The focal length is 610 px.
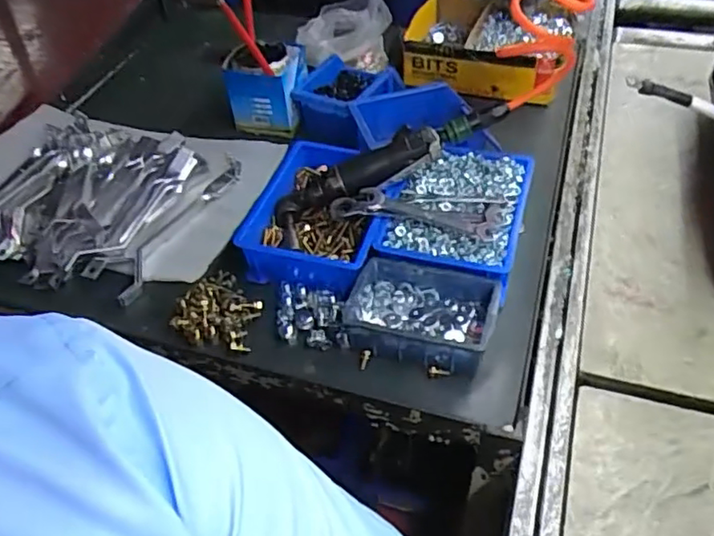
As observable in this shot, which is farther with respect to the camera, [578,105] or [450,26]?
[450,26]

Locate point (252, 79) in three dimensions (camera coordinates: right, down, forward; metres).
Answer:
(-0.145, -0.261, 0.852)

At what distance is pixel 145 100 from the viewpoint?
3.340 feet

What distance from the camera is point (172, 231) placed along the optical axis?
76.3cm

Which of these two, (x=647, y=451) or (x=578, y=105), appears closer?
(x=647, y=451)

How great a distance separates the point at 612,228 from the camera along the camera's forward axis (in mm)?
761

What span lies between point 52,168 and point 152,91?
261 mm

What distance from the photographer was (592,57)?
3.443 feet

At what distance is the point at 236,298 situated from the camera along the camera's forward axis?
2.265ft

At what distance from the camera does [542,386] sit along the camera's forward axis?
1.988 ft

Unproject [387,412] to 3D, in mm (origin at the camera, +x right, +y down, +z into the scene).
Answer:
(29, 141, 596)

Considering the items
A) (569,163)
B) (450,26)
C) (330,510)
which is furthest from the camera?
(450,26)

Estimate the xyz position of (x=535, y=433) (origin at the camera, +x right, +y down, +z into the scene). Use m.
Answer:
(0.165, 0.153, 0.566)

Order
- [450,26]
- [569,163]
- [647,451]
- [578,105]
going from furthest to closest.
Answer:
[450,26] → [578,105] → [569,163] → [647,451]

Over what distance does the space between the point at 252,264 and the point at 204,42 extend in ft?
2.163

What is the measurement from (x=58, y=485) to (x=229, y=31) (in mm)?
1091

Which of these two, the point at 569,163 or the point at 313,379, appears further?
the point at 569,163

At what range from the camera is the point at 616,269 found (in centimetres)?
70.8

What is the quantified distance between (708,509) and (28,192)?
0.847 meters

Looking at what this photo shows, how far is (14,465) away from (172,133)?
765 mm

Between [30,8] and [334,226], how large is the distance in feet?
5.915

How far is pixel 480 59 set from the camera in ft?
3.035

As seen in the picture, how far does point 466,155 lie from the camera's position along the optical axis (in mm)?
758
